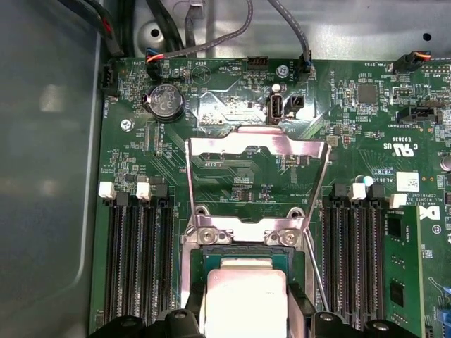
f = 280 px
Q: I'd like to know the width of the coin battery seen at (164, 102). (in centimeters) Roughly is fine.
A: About 2 centimeters, judging by the image.
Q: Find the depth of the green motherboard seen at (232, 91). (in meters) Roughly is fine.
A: Roughly 0.17 meters.
